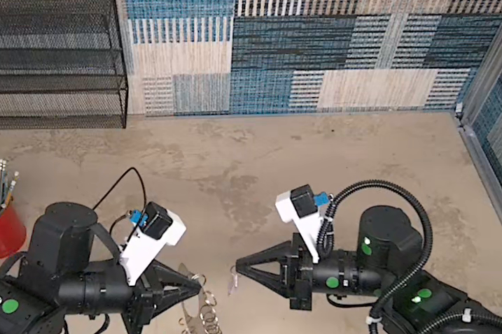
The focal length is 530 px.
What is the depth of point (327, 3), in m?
1.055
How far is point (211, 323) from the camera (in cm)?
68.0
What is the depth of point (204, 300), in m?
0.672
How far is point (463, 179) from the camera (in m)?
1.127
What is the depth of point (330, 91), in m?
1.234
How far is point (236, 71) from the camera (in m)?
1.182
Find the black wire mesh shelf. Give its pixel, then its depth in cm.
(44, 49), 111.5 cm
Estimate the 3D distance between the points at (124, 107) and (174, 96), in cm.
13.9
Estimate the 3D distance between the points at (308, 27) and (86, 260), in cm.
74.1
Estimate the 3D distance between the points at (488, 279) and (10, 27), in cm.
104.2
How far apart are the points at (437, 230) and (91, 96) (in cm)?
78.6
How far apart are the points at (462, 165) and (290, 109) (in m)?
0.392
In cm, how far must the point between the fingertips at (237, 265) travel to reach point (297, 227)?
10.7
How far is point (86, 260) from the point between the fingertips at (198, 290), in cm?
16.9
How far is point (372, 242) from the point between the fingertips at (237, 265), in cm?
18.8
